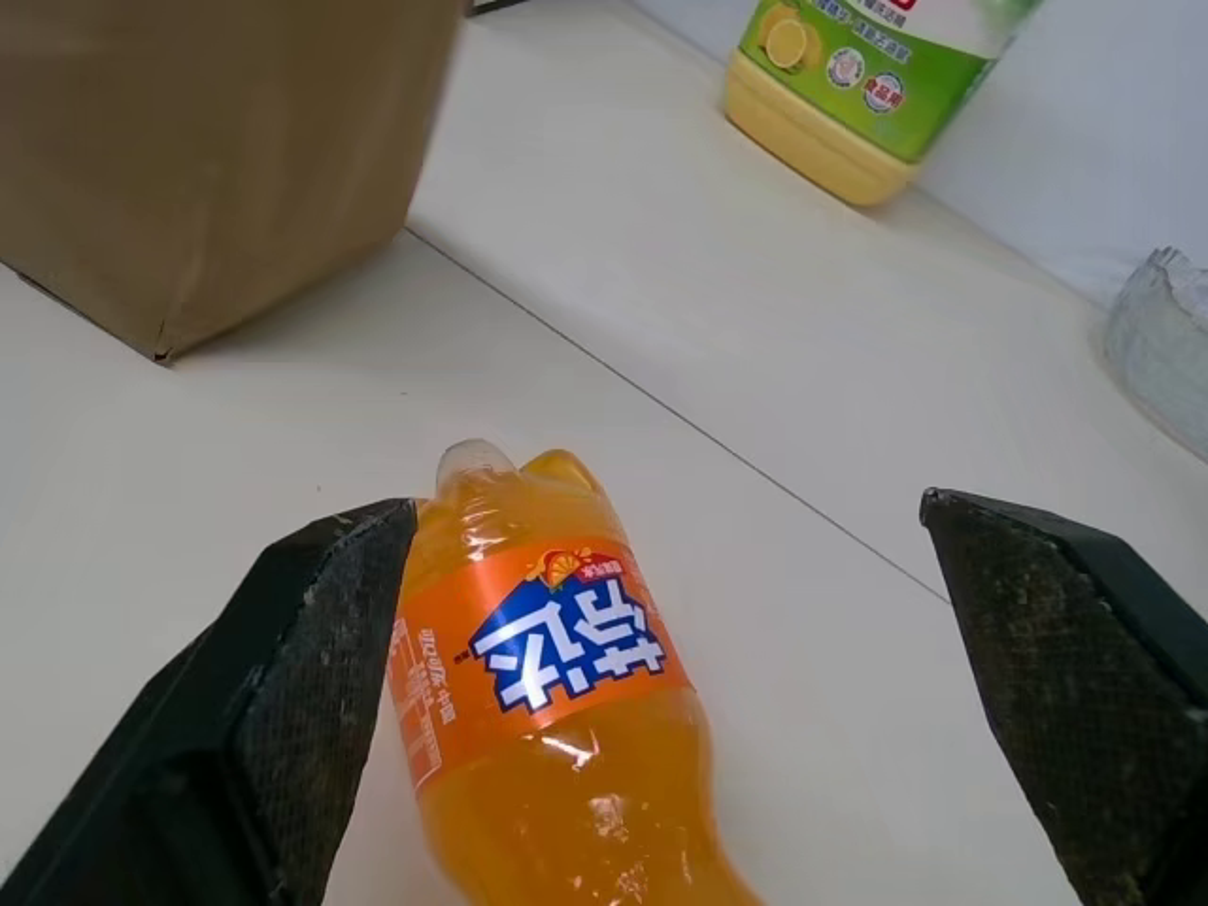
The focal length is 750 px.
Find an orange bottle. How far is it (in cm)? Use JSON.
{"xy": [555, 731], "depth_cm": 13.5}
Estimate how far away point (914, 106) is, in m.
0.45
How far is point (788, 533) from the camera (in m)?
0.27
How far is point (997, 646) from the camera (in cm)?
8.4
